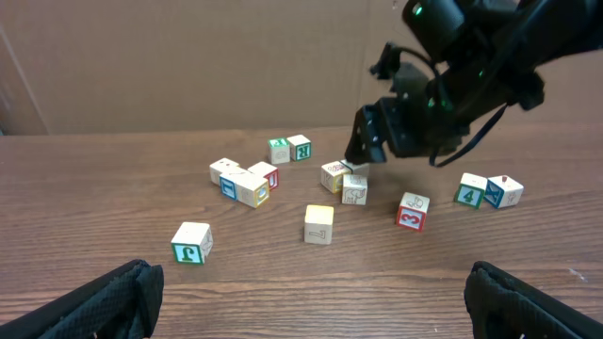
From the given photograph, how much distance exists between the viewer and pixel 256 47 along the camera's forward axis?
0.559m

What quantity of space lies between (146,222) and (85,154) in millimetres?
256

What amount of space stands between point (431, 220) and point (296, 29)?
1.296 ft

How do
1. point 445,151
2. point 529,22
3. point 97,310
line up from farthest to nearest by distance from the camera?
point 445,151
point 529,22
point 97,310

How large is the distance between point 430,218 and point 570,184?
0.815ft

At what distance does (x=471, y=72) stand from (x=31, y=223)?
0.507m

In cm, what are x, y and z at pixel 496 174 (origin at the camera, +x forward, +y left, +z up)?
(46.7, -29.8, -0.6)

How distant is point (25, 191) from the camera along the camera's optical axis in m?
0.426

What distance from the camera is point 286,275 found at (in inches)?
11.88

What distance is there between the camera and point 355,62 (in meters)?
0.573

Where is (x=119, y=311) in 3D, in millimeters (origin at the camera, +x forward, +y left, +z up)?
(76, 46, -35)

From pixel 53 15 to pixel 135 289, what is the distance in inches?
26.61

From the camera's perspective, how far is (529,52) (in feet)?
0.703

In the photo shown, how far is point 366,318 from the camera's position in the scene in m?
0.262

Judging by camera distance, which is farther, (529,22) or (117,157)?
(117,157)

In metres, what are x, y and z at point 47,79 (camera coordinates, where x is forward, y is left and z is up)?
(0.595, 0.502, 0.179)

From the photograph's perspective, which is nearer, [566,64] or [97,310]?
[97,310]

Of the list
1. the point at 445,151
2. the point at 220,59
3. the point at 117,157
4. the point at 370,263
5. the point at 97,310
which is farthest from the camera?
the point at 220,59

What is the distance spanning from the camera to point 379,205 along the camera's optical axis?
1.309 ft

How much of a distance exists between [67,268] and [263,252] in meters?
0.198

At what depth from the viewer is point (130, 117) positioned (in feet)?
2.075

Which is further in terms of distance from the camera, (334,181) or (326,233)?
(334,181)

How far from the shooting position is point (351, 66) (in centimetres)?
57.7
